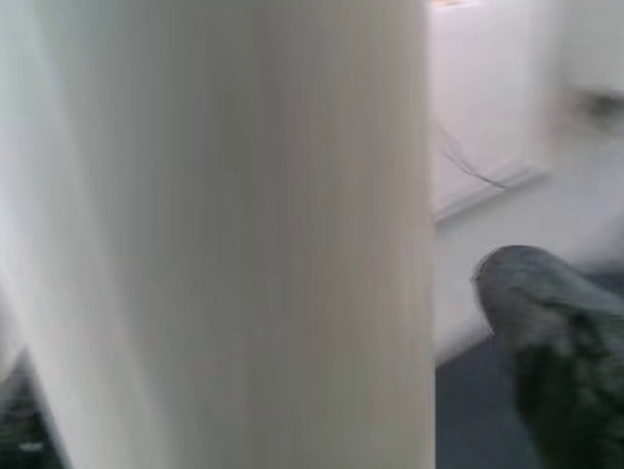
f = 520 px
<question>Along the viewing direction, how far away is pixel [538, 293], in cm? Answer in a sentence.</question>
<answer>From the lens, pixel [538, 293] is about 8.1 centimeters away.</answer>
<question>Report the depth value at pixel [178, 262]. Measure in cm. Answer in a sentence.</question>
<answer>Looking through the camera, pixel [178, 262] is about 5.3 centimeters away.</answer>
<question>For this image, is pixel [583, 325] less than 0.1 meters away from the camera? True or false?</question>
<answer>true</answer>
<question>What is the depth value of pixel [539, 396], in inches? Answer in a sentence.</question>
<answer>The distance from the camera to pixel [539, 396] is 2.8 inches.</answer>
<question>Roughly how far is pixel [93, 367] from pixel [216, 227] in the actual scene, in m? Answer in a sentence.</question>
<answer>Pixel [216, 227] lies at a distance from pixel [93, 367] of about 0.024 meters.</answer>
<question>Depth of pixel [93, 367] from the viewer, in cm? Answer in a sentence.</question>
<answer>Pixel [93, 367] is at a depth of 6.0 centimeters.</answer>
